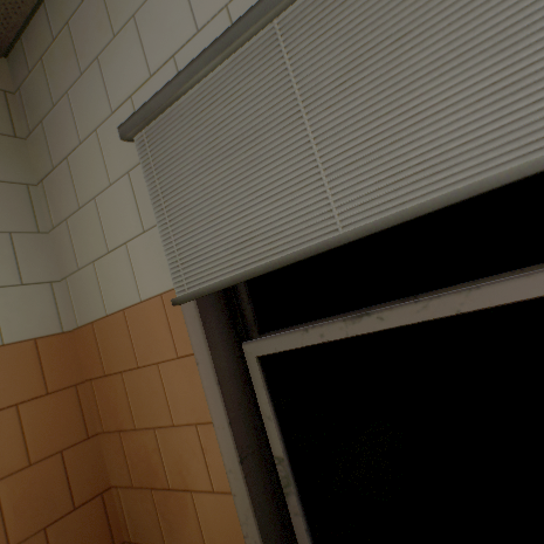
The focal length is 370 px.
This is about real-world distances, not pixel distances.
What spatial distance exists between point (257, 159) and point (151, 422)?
1134 millimetres

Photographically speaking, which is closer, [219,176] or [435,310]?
[435,310]

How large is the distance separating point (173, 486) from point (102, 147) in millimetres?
1403

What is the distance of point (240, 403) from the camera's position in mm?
1309

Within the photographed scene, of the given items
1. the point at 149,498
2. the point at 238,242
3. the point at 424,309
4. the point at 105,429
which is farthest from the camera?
the point at 105,429

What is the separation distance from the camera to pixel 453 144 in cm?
79

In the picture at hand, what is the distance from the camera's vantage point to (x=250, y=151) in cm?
105

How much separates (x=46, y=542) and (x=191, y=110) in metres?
1.72

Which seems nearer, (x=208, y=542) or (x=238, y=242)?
(x=238, y=242)

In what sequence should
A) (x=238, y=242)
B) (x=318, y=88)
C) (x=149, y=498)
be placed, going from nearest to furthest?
(x=318, y=88), (x=238, y=242), (x=149, y=498)

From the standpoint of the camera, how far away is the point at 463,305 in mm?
956

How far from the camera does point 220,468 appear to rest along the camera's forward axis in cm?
132

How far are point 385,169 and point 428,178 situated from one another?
0.10 meters

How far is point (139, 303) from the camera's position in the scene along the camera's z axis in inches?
58.6

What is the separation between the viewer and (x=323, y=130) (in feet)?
3.07

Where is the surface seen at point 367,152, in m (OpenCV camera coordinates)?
(0.22, -0.28, 0.88)

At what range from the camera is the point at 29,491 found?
4.75 feet

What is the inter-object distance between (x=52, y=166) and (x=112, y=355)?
946 millimetres

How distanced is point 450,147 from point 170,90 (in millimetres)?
836

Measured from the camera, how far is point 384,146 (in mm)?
859

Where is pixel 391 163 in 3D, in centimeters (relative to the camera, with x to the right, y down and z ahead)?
(27, -24, 85)

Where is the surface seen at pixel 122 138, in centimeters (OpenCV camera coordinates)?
(-52, -46, 130)

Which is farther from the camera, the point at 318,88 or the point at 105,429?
the point at 105,429
